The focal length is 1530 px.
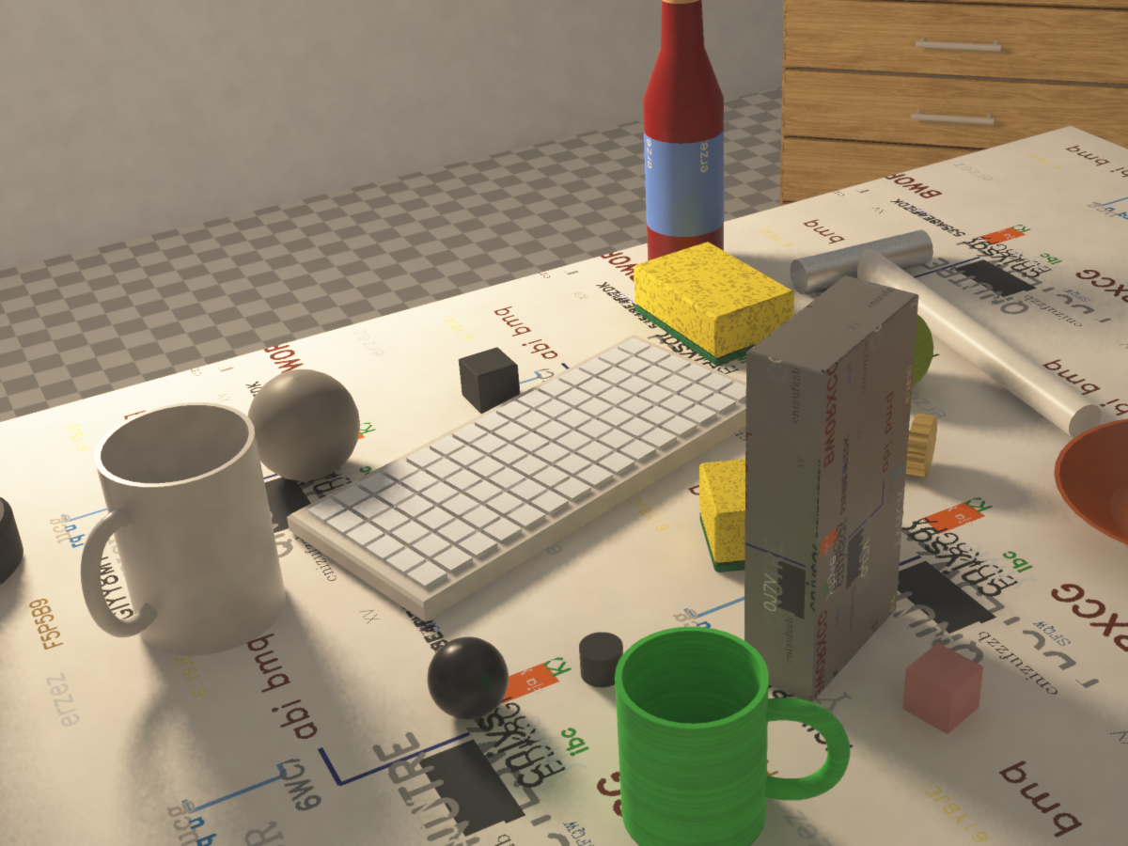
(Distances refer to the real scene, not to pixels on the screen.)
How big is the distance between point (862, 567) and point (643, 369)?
0.998 feet

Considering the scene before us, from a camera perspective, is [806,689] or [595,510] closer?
[806,689]

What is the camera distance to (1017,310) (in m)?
1.12

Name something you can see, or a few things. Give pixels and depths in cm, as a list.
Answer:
- ball (467, 678): 75.7 cm
- block (489, 379): 102.6 cm

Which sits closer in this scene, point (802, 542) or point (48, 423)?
point (802, 542)

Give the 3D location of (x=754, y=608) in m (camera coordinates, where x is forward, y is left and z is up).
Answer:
(0.771, -0.096, -0.093)

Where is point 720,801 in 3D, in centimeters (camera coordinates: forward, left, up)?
(67.3, -6.9, -16.6)

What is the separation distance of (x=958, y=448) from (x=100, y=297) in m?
2.40

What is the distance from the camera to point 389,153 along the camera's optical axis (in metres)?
3.46

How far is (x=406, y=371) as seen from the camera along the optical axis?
1.09 metres

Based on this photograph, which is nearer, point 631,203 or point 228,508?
point 228,508

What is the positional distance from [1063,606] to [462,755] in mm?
336

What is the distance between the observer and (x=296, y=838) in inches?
28.31

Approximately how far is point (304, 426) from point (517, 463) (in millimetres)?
133

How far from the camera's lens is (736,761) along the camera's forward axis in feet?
2.18

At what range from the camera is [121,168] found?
3196mm

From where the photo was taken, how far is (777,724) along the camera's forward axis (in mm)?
766

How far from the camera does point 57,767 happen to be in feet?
2.52
